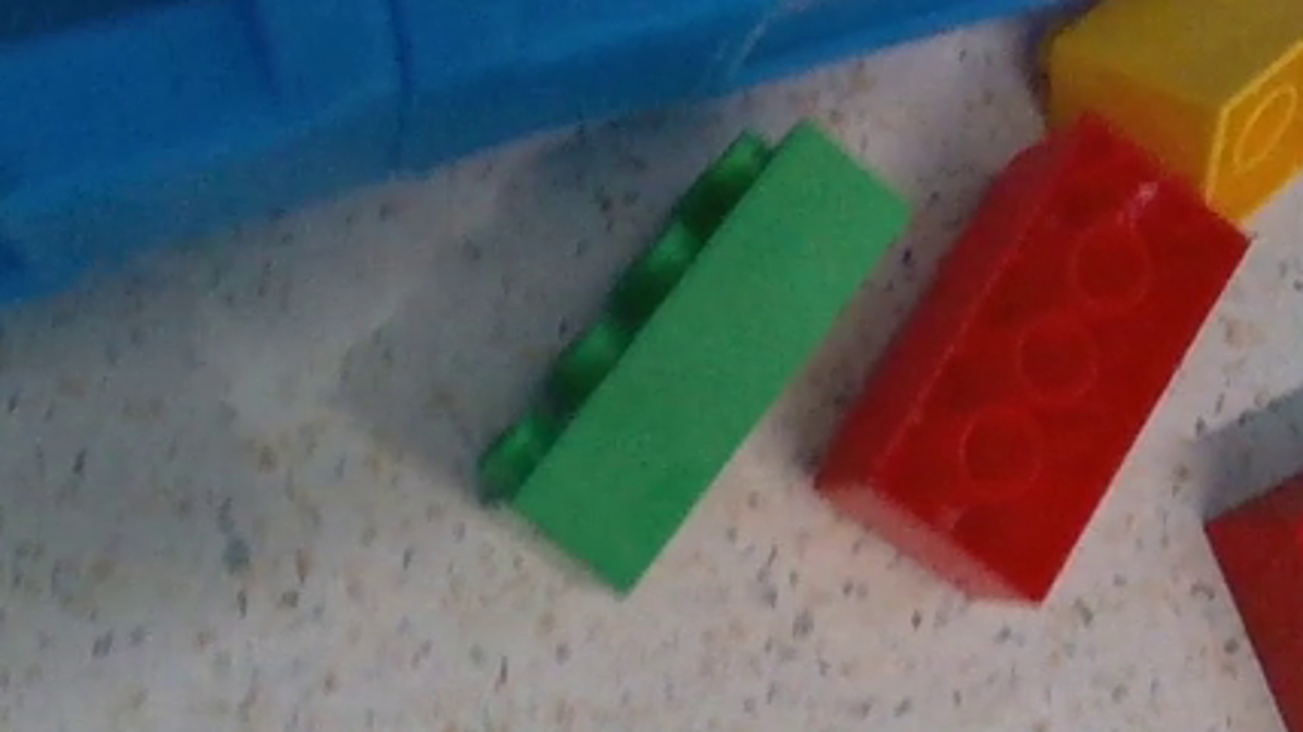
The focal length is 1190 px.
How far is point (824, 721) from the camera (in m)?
0.183
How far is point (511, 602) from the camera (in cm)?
17.5
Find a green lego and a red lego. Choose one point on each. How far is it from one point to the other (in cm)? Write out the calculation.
Green lego: pixel (772, 238), depth ≈ 15.0 cm
Red lego: pixel (997, 420), depth ≈ 16.5 cm
Offset in the image plane ≈ 4.1 cm
Depth offset = 16.5 - 15.0 = 1.5 cm
Straight-line distance = √(offset in the image plane² + depth offset²) = √(4.1² + 1.5²) = 4.4 cm
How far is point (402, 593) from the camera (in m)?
0.173
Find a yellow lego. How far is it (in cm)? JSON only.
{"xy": [1219, 56], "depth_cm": 16.6}
